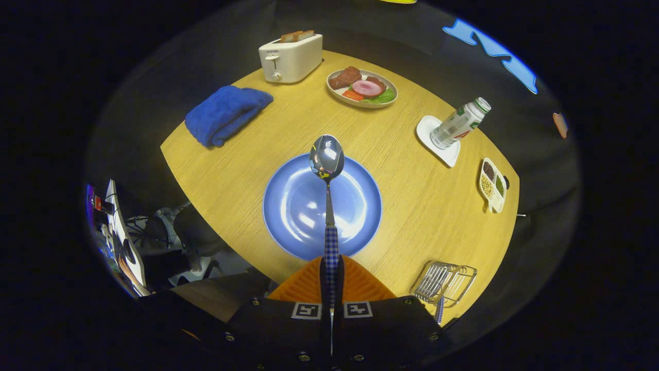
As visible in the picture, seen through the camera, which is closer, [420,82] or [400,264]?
[400,264]

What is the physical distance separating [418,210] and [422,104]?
388 mm

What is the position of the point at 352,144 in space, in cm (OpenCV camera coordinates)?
(4.0, -11.6, 34.0)

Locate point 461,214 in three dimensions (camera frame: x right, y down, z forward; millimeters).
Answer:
(300, 60, 313)

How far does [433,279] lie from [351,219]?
0.229 meters

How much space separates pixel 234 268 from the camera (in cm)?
83.2

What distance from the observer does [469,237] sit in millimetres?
294

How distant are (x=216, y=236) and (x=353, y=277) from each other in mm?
632

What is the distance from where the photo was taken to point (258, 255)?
0.865 feet

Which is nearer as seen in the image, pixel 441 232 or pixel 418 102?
pixel 441 232

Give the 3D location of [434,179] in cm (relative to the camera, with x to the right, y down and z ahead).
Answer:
(22.9, -3.3, 33.4)

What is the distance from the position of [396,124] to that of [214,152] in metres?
0.446

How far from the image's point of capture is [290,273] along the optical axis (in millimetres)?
260

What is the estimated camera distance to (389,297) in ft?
0.245

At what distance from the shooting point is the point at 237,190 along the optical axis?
29.4 centimetres

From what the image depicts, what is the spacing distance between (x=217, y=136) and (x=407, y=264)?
503 mm

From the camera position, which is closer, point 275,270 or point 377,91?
point 275,270

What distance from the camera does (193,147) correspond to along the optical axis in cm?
31.2

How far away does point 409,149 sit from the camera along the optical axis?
35.0 cm

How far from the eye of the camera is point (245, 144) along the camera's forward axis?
1.056 ft

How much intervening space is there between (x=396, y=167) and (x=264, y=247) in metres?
0.314
